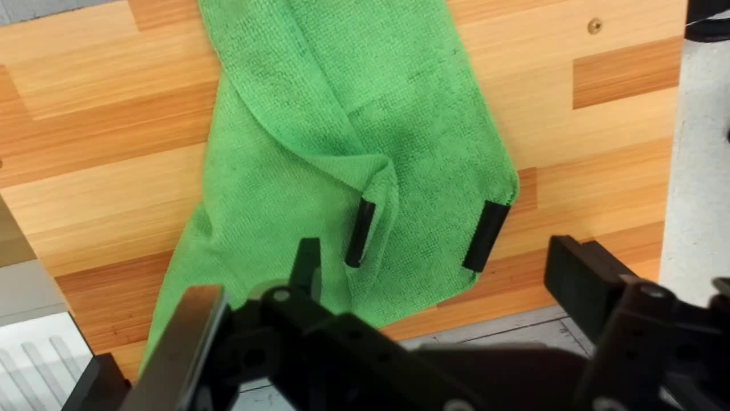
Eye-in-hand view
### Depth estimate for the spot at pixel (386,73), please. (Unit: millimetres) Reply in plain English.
The depth of the spot at pixel (386,73) is 224mm.

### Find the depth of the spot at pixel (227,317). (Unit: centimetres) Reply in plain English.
Along the camera's viewing axis, the spot at pixel (227,317) is 11cm out.

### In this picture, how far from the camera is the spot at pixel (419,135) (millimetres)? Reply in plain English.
The spot at pixel (419,135) has a depth from the camera of 234mm.

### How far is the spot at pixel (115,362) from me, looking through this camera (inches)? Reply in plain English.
Along the camera's viewing axis, the spot at pixel (115,362) is 11in out.

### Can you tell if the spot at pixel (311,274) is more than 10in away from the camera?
Nope

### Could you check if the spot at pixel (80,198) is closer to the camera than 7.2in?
Nope

